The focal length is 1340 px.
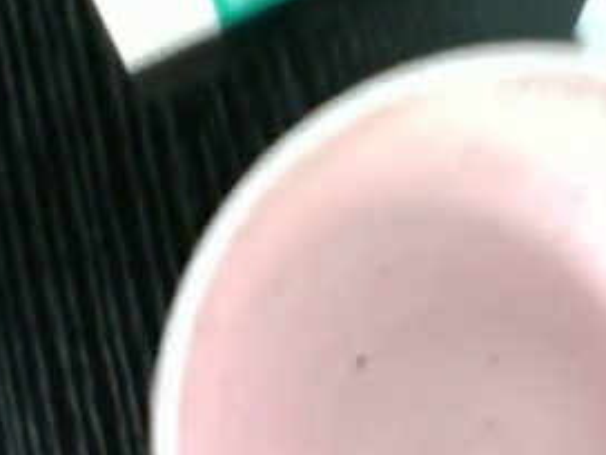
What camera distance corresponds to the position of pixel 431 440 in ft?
0.992

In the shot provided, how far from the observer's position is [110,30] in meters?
0.331

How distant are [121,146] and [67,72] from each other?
2.3 centimetres

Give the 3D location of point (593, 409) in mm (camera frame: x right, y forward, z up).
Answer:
(65, 301, -41)

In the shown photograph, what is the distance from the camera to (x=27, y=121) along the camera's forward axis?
12.90 inches

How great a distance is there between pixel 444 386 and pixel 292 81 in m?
0.084

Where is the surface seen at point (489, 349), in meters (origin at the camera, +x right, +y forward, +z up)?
(0.042, 0.306, -0.028)

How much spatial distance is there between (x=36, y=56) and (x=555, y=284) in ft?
0.449

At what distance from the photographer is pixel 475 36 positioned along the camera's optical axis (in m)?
0.331

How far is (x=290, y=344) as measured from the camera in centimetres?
29.7

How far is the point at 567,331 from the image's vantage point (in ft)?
0.993

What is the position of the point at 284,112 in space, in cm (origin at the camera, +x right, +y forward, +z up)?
(-0.5, 32.8, 2.8)

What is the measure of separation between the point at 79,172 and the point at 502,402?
0.374ft

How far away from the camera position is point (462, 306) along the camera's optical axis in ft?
1.004

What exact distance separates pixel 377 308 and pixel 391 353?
11 mm

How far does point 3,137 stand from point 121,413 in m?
0.073

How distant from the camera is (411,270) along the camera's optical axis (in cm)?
30.3

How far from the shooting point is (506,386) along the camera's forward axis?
304 millimetres
